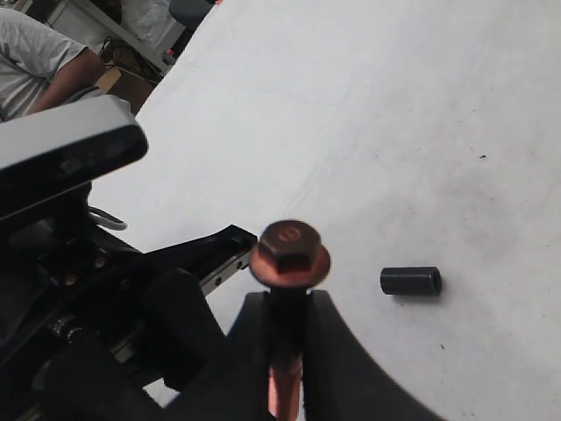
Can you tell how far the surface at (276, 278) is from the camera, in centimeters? It's 9.8 cm away.
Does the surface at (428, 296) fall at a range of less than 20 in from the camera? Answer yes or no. Yes.
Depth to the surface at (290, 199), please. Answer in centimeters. I'd estimate 37.9 cm.
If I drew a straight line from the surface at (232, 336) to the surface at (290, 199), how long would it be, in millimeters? They're about 290 mm apart.
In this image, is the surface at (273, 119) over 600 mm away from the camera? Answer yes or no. No.
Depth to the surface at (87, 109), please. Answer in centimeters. I'd say 15.9 cm.
